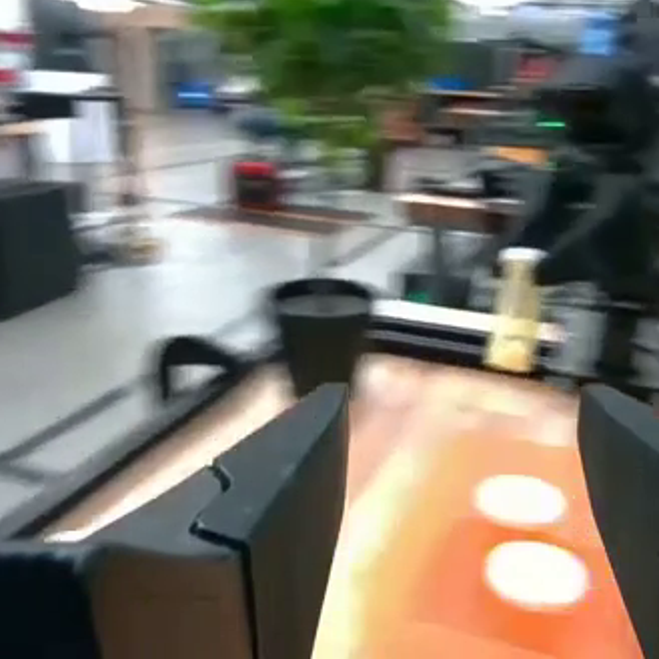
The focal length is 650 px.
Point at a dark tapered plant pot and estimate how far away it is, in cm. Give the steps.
Location: (321, 307)
Edge pixels: (281, 342), (372, 318)
Span in pixels = sqrt((372 - 281)**2 + (342 - 318)**2) = 94 px
True span ~ 9.0 cm
Depth = focal length * true span / span in pixels = 650 * 9.0 / 94 = 62.2 cm
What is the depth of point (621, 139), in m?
0.395
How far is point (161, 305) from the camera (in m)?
3.333
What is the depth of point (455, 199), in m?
1.840
